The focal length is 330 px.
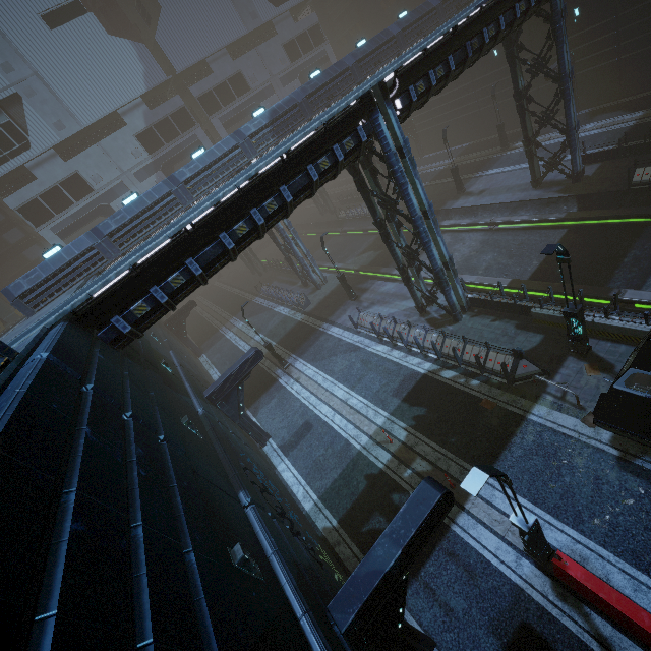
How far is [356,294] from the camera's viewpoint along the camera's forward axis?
26.3 meters

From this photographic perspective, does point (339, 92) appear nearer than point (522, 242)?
No

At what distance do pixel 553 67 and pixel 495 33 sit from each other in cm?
1676

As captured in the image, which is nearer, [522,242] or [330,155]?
[330,155]

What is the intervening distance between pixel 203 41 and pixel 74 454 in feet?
184

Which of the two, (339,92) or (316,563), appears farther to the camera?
(339,92)

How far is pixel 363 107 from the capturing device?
12.0 metres

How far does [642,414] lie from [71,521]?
12.9 meters

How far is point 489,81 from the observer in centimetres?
3300

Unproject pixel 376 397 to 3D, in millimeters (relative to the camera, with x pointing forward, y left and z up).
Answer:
(17219, -2717, -3794)

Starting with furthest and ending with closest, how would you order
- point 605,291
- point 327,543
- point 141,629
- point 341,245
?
point 341,245 → point 605,291 → point 327,543 → point 141,629

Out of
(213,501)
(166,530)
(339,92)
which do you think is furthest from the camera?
(339,92)

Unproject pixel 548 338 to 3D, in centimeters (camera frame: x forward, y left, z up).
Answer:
(1452, -996, -57)

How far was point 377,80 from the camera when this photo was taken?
11562 mm

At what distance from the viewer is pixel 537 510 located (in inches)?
406

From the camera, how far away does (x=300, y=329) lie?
26938 mm

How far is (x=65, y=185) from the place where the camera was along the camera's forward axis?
126ft

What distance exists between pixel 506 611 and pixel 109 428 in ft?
36.9

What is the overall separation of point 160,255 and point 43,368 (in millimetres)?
5013

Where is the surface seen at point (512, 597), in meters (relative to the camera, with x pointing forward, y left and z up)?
(9.19, -5.27, -7.68)

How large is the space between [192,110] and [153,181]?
13.3 m

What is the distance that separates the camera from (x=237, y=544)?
6.04 m

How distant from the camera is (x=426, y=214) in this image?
49.8 ft
